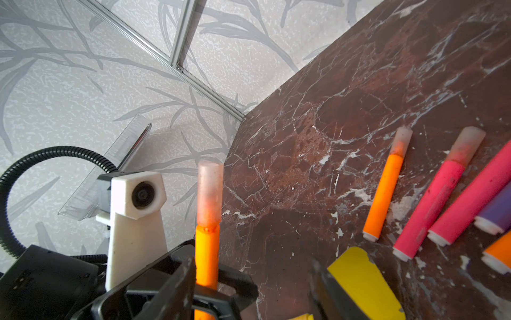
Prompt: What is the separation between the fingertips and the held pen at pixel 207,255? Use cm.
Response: 3.0 cm

